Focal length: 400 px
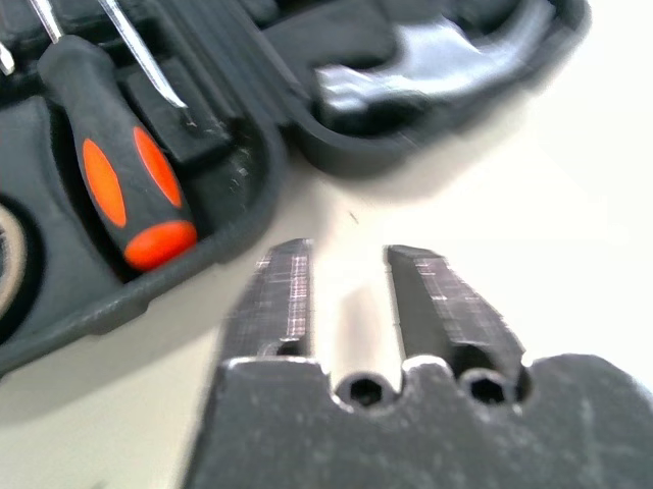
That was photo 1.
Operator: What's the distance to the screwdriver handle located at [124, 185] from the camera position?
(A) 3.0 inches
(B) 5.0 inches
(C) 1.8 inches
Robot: B
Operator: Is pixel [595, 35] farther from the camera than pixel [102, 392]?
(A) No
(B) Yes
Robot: B
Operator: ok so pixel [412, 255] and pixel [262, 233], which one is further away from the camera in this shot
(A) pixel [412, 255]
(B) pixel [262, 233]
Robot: B
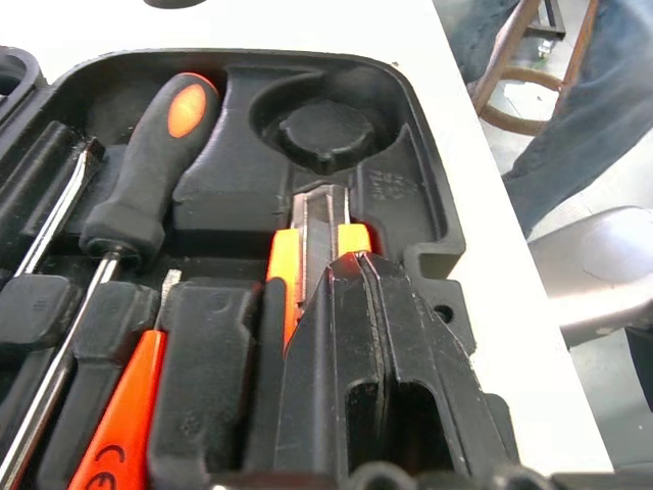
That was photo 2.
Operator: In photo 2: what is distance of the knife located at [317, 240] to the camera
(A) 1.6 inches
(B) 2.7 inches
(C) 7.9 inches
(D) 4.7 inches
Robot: D
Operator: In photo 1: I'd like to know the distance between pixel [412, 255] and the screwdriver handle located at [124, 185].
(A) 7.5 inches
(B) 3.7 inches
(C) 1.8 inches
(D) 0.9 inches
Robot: B
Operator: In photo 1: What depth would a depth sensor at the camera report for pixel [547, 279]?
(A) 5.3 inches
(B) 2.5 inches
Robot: A
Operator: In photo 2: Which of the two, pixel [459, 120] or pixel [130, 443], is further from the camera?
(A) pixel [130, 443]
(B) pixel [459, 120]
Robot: B
